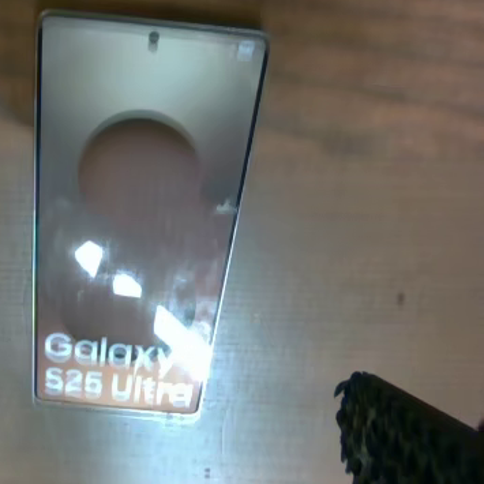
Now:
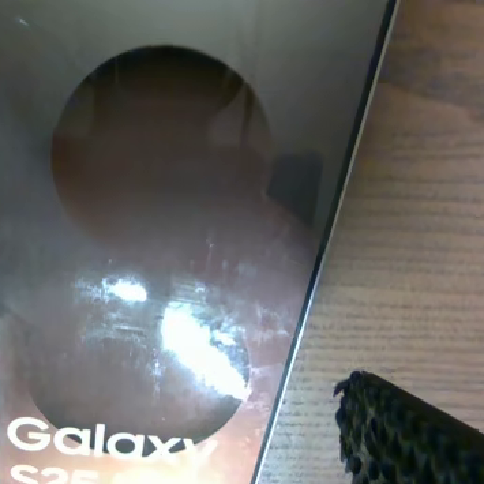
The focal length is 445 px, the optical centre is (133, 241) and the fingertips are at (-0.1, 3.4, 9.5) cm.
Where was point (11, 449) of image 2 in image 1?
[47, 355]
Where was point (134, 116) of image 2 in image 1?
[124, 155]
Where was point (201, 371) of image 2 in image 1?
[165, 305]
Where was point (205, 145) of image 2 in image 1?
[164, 172]
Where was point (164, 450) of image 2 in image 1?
[145, 355]
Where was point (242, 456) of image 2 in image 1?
[194, 360]
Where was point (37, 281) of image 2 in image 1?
[66, 248]
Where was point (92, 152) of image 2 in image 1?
[100, 173]
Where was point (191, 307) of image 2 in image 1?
[158, 267]
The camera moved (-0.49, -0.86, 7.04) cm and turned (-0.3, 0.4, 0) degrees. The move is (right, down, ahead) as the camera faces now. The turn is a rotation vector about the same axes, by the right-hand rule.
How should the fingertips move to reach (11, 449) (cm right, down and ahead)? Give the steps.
Match in image 1: (47, 355)
Lens distortion: small
Corrected for the turn = (47, 355) rotated by (0.3, -0.4, 0) degrees = (44, 353)
Parallax in y = 353 - 449 = -96 px
Pixels from centre = 353 - 241 = 112 px
Depth = (focal length * move down - pixels from centre * move ahead) / parallax = (445 * (-0.86) - 112 * 7.04) / (-96) = (-382.7 - 788.48) / (-96) = -1171.18 / (-96) = 12.2 cm
Right of the camera = (x - centre x) * depth / focal length = (11 - 133) * 12.2 / 445 = -3.3 cm
Down from the camera = (y - centre y) * depth / focal length = (449 - 241) * 12.2 / 445 = 5.7 cm
Offset = (right, down, depth) - fingertips = (-3.3, 5.7, 12.2) - (-0.1, 3.4, 9.5) = (-3.2, 2.3, 2.7) cm
If I closed now, would that point be between the fingertips? no
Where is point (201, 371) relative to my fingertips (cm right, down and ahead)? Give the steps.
Match in image 1: (165, 305)
Lens distortion: small
Corrected for the turn = (165, 305) rotated by (0.3, -0.4, 0) degrees = (162, 303)
Parallax in y = 303 - 371 = -68 px
Pixels from centre = 303 - 241 = 62 px
Depth = (focal length * move down - pixels from centre * move ahead) / parallax = (445 * (-0.86) - 62 * 7.04) / (-68) = (-382.7 - 436.48) / (-68) = -819.18 / (-68) = 12.0 cm
Right of the camera = (x - centre x) * depth / focal length = (201 - 133) * 12.0 / 445 = 1.8 cm
Down from the camera = (y - centre y) * depth / focal length = (371 - 241) * 12.0 / 445 = 3.5 cm
Offset = (right, down, depth) - fingertips = (1.8, 3.5, 12.0) - (-0.1, 3.4, 9.5) = (1.9, 0.1, 2.5) cm
If I closed now, would that point be between the fingertips? no
